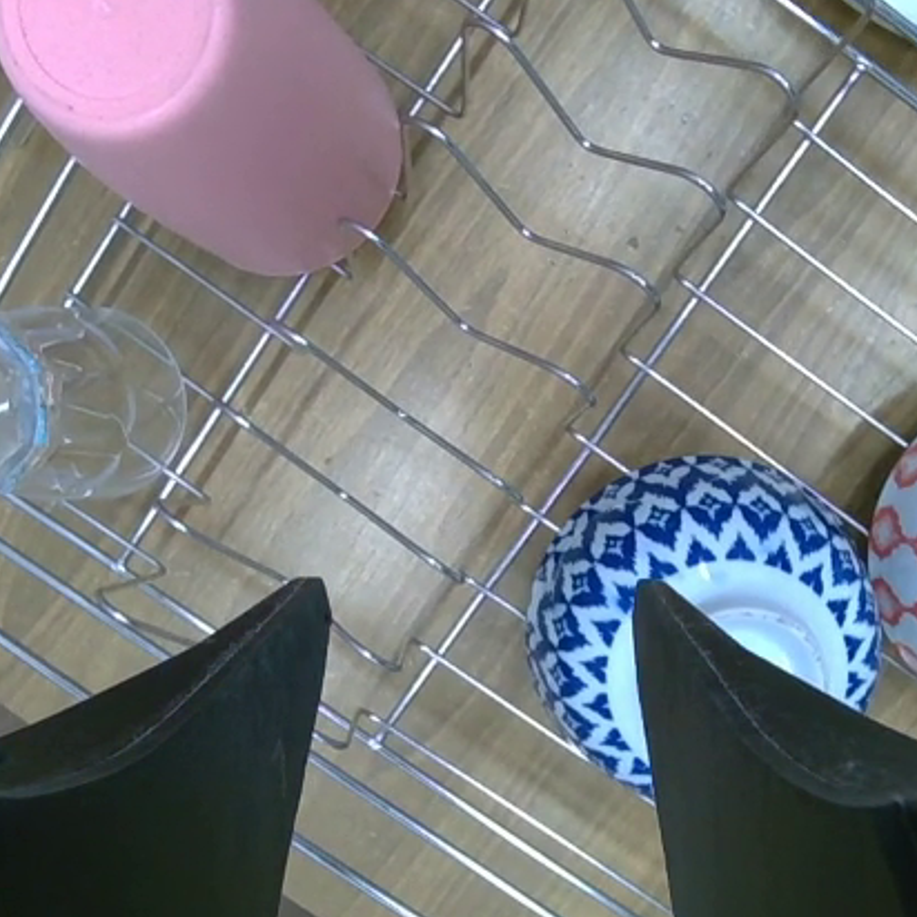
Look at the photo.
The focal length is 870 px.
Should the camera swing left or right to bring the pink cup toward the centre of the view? left
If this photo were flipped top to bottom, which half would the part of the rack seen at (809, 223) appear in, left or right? right
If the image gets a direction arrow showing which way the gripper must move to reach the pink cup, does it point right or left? left
